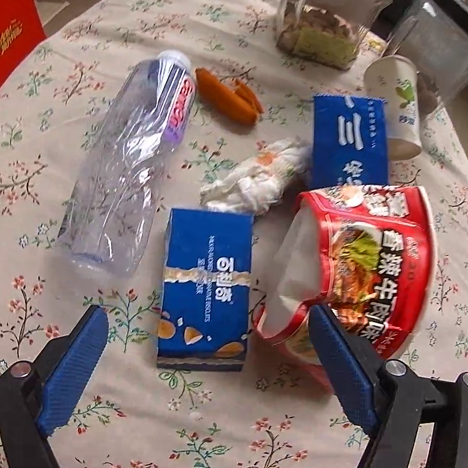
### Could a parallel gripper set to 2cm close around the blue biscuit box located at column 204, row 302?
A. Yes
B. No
B

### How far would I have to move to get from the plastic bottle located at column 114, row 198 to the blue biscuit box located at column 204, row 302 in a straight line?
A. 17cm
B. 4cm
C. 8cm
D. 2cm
C

